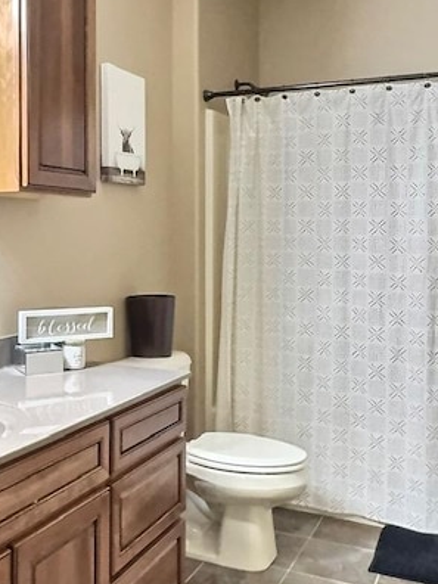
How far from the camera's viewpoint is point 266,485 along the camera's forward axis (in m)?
2.50

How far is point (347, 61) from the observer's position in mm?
3624

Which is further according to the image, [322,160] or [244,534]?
[322,160]

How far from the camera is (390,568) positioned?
2658mm

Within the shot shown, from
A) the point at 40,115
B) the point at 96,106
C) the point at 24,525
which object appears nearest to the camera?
the point at 24,525

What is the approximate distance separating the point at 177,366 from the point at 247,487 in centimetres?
51

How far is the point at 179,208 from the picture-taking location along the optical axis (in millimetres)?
3170

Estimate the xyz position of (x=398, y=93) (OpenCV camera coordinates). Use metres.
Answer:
(0.72, -0.80, 2.99)

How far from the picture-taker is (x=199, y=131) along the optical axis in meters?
3.16

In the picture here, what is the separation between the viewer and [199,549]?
2707 mm

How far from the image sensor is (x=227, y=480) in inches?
99.3

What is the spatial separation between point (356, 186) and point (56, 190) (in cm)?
152

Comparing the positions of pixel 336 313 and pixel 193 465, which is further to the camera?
pixel 336 313

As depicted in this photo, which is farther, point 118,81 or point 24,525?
point 118,81

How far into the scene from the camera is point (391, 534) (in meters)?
2.95

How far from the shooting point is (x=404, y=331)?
9.81 feet

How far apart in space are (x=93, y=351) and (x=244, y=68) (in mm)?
1811

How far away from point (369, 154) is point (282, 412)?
117cm

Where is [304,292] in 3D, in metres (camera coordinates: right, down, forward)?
(0.37, 0.01, 3.14)

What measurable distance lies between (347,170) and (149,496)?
1.75 metres

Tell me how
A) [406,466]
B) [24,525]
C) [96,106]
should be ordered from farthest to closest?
[406,466] > [96,106] > [24,525]

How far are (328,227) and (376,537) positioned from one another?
132 centimetres

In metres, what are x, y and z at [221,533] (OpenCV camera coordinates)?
(0.01, 0.94, 2.69)
